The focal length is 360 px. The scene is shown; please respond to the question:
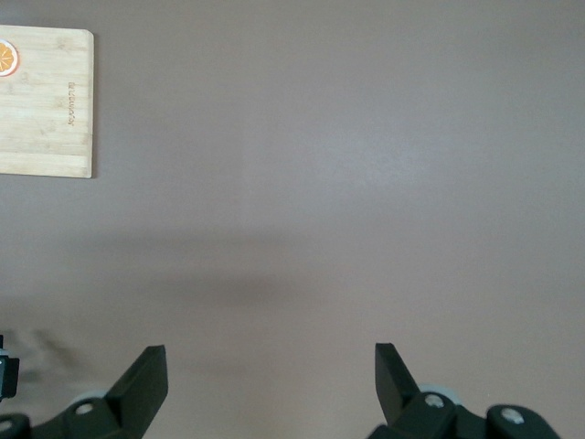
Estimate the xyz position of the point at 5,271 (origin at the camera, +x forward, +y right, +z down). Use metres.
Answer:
(0.625, -0.517, 0.090)

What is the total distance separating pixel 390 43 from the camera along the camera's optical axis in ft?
1.859

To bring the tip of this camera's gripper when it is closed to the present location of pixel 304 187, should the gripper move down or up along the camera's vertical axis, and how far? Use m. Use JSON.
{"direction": "up", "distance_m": 0.116}

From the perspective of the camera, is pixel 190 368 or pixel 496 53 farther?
pixel 190 368

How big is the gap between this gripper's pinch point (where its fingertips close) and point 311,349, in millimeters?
480

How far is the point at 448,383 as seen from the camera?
0.607m

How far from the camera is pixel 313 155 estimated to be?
58.6 cm

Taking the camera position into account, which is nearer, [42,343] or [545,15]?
[545,15]

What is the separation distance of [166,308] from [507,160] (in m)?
0.627

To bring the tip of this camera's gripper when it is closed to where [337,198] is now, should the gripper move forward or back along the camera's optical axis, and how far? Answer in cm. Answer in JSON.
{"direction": "forward", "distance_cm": 42.7}

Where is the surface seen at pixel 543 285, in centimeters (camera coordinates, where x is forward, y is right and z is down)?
(58.7, 41.7, 10.9)

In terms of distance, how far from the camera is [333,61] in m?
0.573

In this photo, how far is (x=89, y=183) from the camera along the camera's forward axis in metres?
0.606

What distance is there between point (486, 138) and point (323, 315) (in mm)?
399

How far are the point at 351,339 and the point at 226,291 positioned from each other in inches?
9.12

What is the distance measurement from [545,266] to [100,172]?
30.28 inches

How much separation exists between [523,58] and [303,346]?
59.4 centimetres

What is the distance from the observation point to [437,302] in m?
0.597

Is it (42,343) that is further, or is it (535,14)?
(42,343)

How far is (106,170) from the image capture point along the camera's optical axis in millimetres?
603

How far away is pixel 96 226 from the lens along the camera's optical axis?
612 mm

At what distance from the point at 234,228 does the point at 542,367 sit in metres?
0.576

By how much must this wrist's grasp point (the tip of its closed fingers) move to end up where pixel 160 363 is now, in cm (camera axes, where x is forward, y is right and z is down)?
(-1.8, -4.5, -0.1)

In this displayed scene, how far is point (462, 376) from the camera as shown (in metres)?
0.605

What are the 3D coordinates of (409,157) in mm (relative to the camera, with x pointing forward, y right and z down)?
(580, 189, -104)
